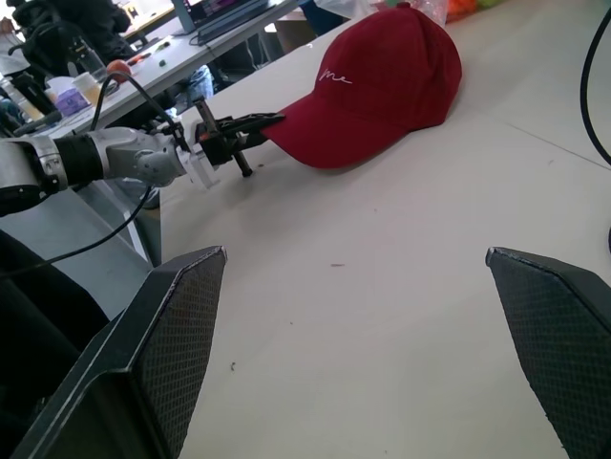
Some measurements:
camera distance: the point at (347, 233) less than the point at (60, 99)? (yes/no)
yes

camera distance: the point at (34, 175) less than the point at (512, 320)? (yes/no)
no

camera distance: the point at (538, 286) less than the point at (326, 265)? (yes/no)
yes

I'd like the distance from the camera to the point at (180, 275). Reply in plain English.
Its depth is about 3.0 in.

How far does the point at (34, 175) sit from the point at (538, 286)? Reply in plain English.
Around 17.8 in.

